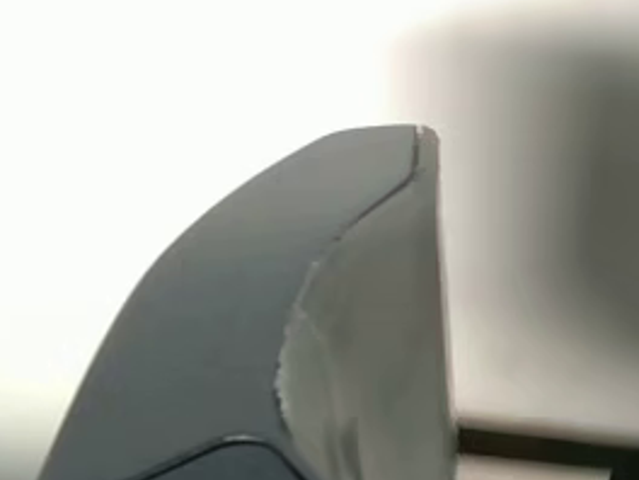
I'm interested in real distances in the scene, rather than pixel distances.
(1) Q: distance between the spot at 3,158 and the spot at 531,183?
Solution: 14.0 cm
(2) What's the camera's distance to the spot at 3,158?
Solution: 26.2 cm
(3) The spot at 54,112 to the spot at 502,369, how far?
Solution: 13.9 cm
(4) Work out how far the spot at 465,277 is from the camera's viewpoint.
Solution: 25.1 cm
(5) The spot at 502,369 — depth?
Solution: 26.6 cm
